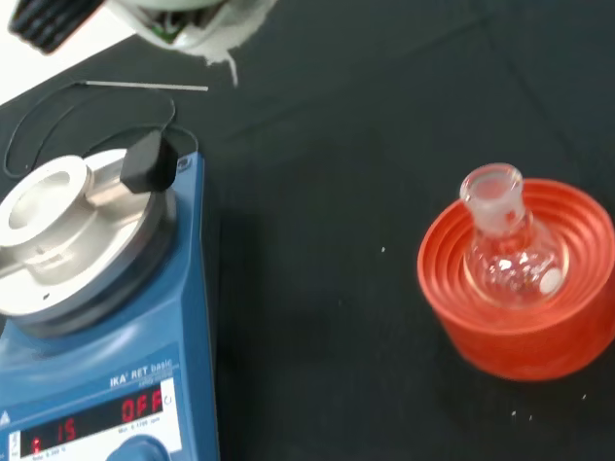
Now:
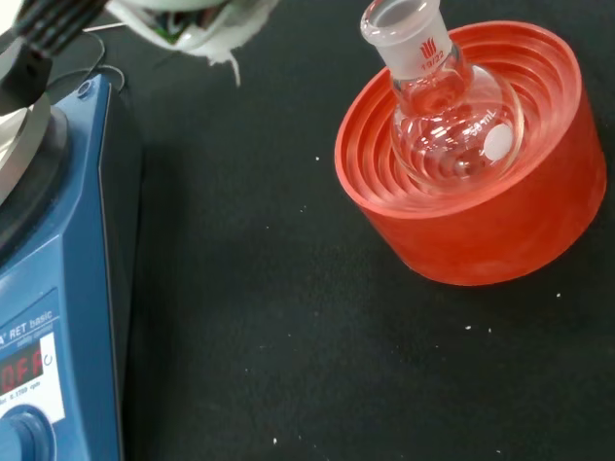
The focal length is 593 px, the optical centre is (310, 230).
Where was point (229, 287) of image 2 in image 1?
[306, 350]
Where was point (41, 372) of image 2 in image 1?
[161, 410]
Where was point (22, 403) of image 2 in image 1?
[142, 433]
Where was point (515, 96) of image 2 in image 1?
[563, 246]
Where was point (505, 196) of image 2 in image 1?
[556, 326]
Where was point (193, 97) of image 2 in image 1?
[266, 171]
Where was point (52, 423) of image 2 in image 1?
[169, 453]
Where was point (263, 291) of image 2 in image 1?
[337, 358]
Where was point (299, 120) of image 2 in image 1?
[366, 211]
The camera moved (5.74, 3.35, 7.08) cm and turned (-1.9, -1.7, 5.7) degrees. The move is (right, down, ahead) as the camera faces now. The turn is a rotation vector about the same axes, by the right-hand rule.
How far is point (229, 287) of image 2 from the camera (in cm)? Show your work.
Match in image 1: (306, 350)
Lens distortion: small
Corrected for the turn = (306, 350) rotated by (1.9, 1.7, -5.7) degrees = (334, 329)
Parallax in x = 334 − 229 = 105 px
Pixels from centre = 334 − 310 = 24 px
Depth = (focal length × move right − pixels from centre × move ahead) ÷ parallax = (593 × 5.74 − 24 × 7.08) ÷ 105 = (3403.82 − 169.92) ÷ 105 = 3233.9 ÷ 105 = 30.8 cm
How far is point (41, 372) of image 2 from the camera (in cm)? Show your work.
Match in image 1: (161, 410)
Lens distortion: small
Corrected for the turn = (161, 410) rotated by (1.9, 1.7, -5.7) degrees = (198, 400)
Parallax in x = 198 − 41 = 157 px
Pixels from centre = 198 − 310 = -112 px
Depth = (focal length × move right − pixels from centre × move ahead) ÷ parallax = (593 × 5.74 − (-112) × 7.08) ÷ 157 = (3403.82 − (-792.96)) ÷ 157 = 4196.78 ÷ 157 = 26.7 cm
